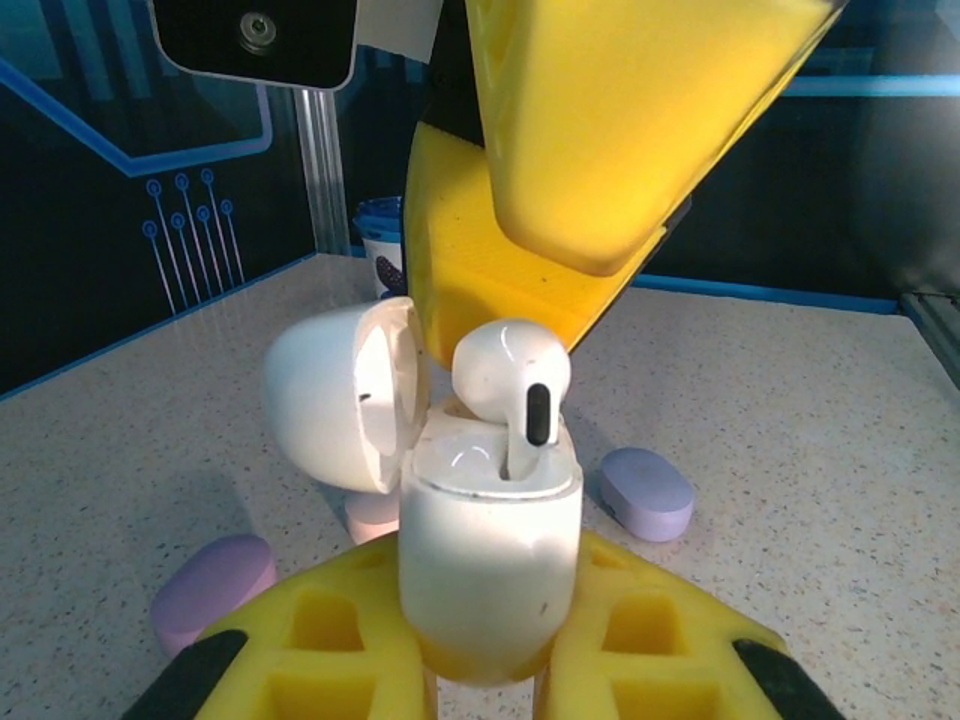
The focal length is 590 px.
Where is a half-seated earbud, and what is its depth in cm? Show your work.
Position in the image: (510, 383)
Opposite edges: (481, 326), (555, 439)
Apparent size = sqrt((555 - 481)^2 + (439 - 326)^2) = 135 px
True size: about 1.5 cm
Distance from the camera = focal length * true size / apparent size = 590 * 1.5 / 135 = 6.6 cm
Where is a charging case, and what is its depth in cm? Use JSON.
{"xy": [488, 557], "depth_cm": 5.6}
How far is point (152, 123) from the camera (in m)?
0.589
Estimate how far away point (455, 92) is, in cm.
12.7
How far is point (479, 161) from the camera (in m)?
0.116
